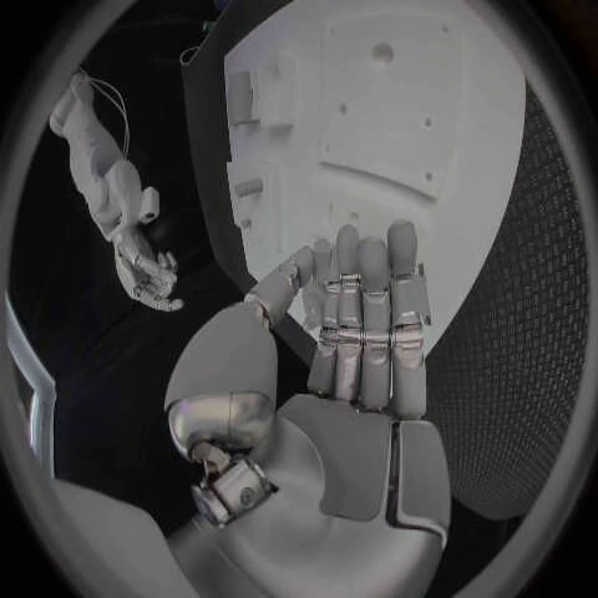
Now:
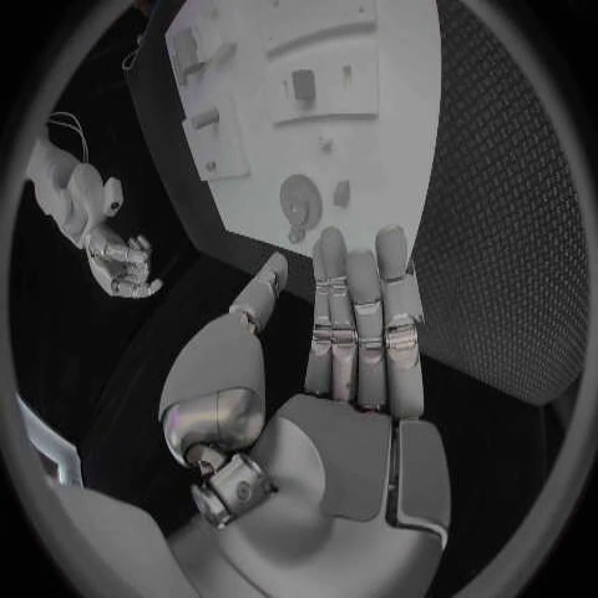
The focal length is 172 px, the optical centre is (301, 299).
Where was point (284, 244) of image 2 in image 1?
[298, 320]
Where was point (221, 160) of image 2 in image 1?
[257, 221]
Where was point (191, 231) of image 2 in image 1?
[215, 246]
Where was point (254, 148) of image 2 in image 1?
[289, 235]
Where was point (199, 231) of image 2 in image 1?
[223, 252]
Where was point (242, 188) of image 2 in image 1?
[271, 255]
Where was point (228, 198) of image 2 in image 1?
[256, 252]
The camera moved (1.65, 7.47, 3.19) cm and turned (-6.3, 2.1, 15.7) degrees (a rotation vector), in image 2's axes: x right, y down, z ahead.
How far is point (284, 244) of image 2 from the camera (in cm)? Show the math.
Match in image 1: (298, 320)
Lens distortion: too large to triangulate
Depth by eye ~ 29.4 cm
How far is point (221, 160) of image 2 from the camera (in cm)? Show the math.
Match in image 1: (257, 221)
Lens distortion: too large to triangulate
Depth by eye ~ 22.1 cm
